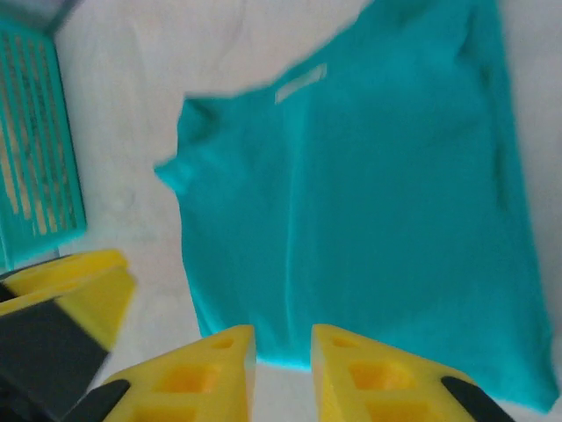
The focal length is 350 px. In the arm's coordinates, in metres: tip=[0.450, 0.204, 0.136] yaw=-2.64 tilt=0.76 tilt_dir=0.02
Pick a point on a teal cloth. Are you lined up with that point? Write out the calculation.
Teal cloth: pixel (408, 118)
Going straight down, the gripper lands at: (417, 258)
Error right in the picture ≈ -0.008 m
Error up in the picture ≈ 0.069 m
Picture right, in the arm's axes = (cos(yaw), sin(yaw)) = (cos(-2.64), sin(-2.64)) = (-0.877, -0.481)
Picture up, in the arm's axes = (-sin(yaw), cos(yaw)) = (0.481, -0.877)
Move = error right × picture right + error up × picture up = -0.008 × (-0.877, -0.481) + 0.069 × (0.481, -0.877) = (0.040, -0.057) m
New position = tip + move = (0.450, 0.204) + (0.040, -0.057) = (0.490, 0.147) m
Distance to move = √(0.040² + (-0.057)²) = 0.070 m
Lined up (within 0.02 m)? 0.070 ≥ 0.02, so no
